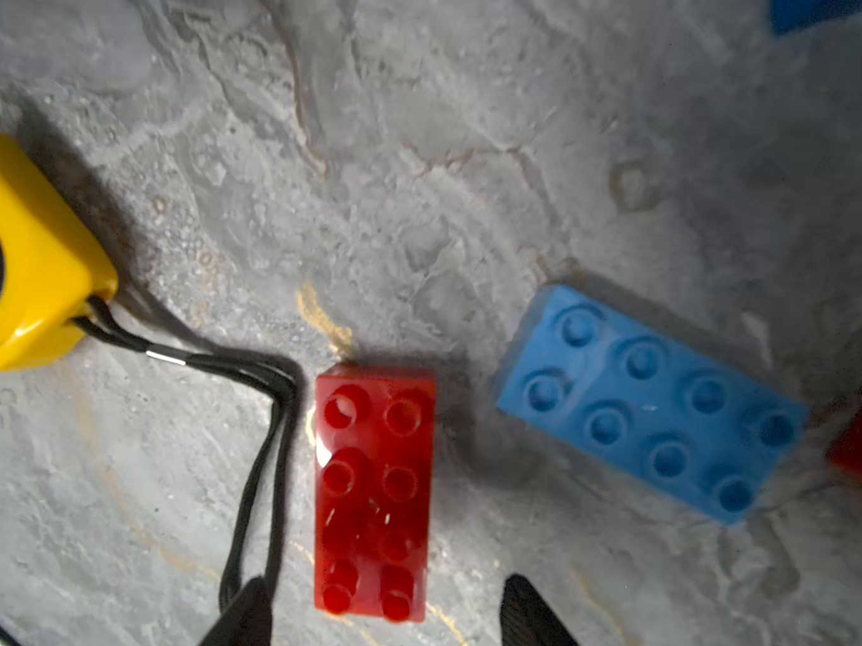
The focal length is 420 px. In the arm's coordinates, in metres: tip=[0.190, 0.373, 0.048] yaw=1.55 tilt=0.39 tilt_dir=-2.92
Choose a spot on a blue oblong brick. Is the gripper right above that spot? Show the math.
Blue oblong brick: at (646, 399)
Spot straight below the gripper: (399, 558)
Offset right in the image ≈ 0.059 m
Offset up in the image ≈ 0.042 m
Image right, in the arm's axes = (cos(yaw), sin(yaw)) = (cos(1.55), sin(1.55)) = (0.021, 1.000)
Image up, in the arm's axes = (-sin(yaw), cos(yaw)) = (-1.000, 0.021)
Move = offset right × image right + offset up × image up = 0.059 × (0.021, 1.000) + 0.042 × (-1.000, 0.021) = (-0.041, 0.060) m
Goal = tip + move = (0.190, 0.373) + (-0.041, 0.060) = (0.149, 0.433) m
Distance to move = √((-0.041)² + 0.060²) = 0.073 m
Lined up (within 0.02 m)? 0.073 ≥ 0.02, so no
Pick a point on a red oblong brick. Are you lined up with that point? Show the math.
Red oblong brick: at (372, 491)
Spot straight below the gripper: (399, 558)
Offset right in the image ≈ -0.007 m
Offset up in the image ≈ 0.017 m
Image right, in the arm's axes = (cos(yaw), sin(yaw)) = (cos(1.55), sin(1.55)) = (0.021, 1.000)
Image up, in the arm's axes = (-sin(yaw), cos(yaw)) = (-1.000, 0.021)
Move = offset right × image right + offset up × image up = -0.007 × (0.021, 1.000) + 0.017 × (-1.000, 0.021) = (-0.017, -0.007) m
Goal = tip + move = (0.190, 0.373) + (-0.017, -0.007) = (0.173, 0.366) m
Distance to move = √((-0.017)² + (-0.007)²) = 0.018 m
Lined up (within 0.02 m)? 0.018 < 0.02, so yes
